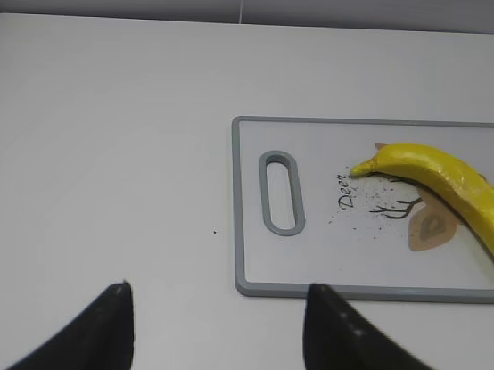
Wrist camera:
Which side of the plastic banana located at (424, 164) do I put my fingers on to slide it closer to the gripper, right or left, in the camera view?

right

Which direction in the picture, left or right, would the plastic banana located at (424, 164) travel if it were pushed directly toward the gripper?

left

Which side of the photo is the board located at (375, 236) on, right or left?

right

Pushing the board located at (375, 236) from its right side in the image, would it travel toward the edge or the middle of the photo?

the middle

